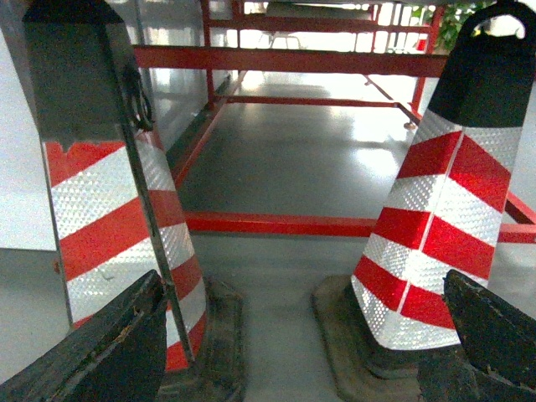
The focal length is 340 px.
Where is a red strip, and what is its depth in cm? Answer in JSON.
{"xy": [121, 229], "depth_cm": 45.1}
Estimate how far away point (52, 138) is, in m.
0.404
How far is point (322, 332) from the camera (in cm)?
75.6
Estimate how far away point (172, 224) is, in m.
0.527
